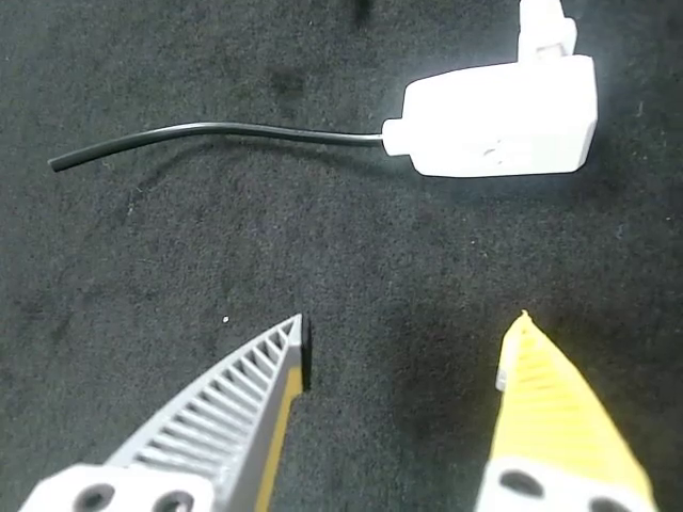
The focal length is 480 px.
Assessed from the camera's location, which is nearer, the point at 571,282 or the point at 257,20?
the point at 571,282

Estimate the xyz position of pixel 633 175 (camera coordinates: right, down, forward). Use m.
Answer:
(0.087, -0.021, 0.139)

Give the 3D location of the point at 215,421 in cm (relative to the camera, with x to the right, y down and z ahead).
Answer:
(-2.1, 3.1, 8.9)

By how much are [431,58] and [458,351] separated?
9.8 cm

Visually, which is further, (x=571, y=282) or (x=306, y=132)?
(x=306, y=132)

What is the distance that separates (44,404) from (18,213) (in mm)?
83

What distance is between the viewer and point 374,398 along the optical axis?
5.79 inches

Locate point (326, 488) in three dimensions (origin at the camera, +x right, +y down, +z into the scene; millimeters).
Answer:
(-1, 71, 146)

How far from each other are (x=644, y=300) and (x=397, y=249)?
0.069 metres

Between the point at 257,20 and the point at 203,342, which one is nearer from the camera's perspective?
the point at 203,342

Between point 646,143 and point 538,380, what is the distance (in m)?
0.088

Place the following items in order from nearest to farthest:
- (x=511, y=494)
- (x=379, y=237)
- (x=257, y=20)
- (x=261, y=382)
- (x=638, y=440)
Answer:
(x=511, y=494), (x=261, y=382), (x=638, y=440), (x=379, y=237), (x=257, y=20)

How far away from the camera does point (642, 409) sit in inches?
4.97

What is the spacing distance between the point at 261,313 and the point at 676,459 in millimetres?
123

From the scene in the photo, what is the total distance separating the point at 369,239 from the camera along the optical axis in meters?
0.158

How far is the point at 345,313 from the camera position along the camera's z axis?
15.5 cm

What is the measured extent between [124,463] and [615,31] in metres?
0.174

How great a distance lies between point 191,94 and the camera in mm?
195

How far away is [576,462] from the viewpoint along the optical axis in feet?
0.254

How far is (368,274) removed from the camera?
0.156m

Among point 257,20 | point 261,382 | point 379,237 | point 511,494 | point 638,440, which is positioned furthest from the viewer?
point 257,20

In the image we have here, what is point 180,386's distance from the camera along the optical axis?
0.553 feet

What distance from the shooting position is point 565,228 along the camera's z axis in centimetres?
14.1
